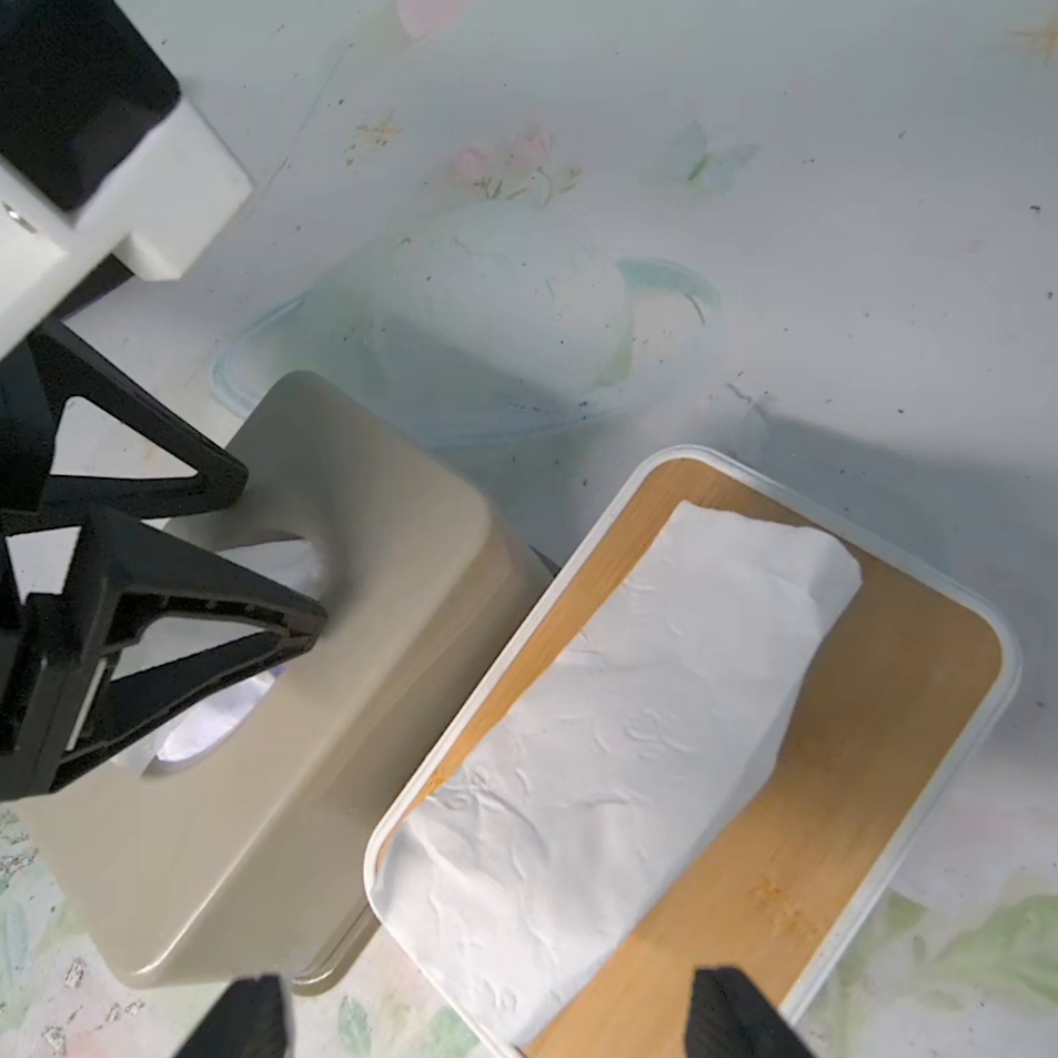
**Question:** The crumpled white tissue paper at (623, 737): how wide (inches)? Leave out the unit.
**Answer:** 2.2

